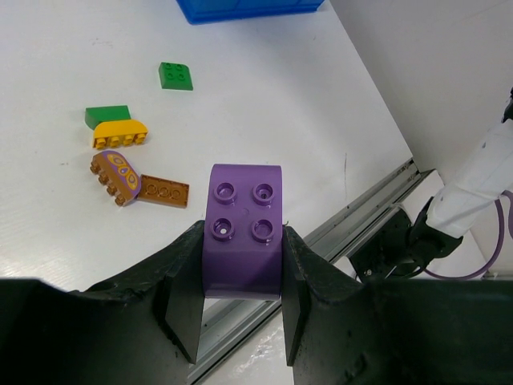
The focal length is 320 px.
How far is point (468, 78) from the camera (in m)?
0.633
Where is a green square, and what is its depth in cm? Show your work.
Pixel: (175, 75)
Opposite edges: (160, 75), (190, 77)
Span in the image = sqrt((190 - 160)**2 + (77 - 75)**2) = 30 px
Physical span ~ 4.3 cm
Distance = focal length * physical span / span in the image = 320 * 4.3 / 30 = 45.9 cm
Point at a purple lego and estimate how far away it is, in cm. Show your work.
Pixel: (243, 220)
Opposite edges: (240, 298), (245, 165)
Span in the image = sqrt((245 - 240)**2 + (298 - 165)**2) = 133 px
Physical span ~ 5.7 cm
Distance = focal length * physical span / span in the image = 320 * 5.7 / 133 = 13.7 cm
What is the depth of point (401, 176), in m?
0.721
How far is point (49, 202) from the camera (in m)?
0.346
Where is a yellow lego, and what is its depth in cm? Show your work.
Pixel: (113, 134)
Opposite edges: (93, 136), (148, 130)
Span in the image = sqrt((148 - 93)**2 + (136 - 130)**2) = 55 px
Physical span ~ 6.3 cm
Distance = focal length * physical span / span in the image = 320 * 6.3 / 55 = 36.7 cm
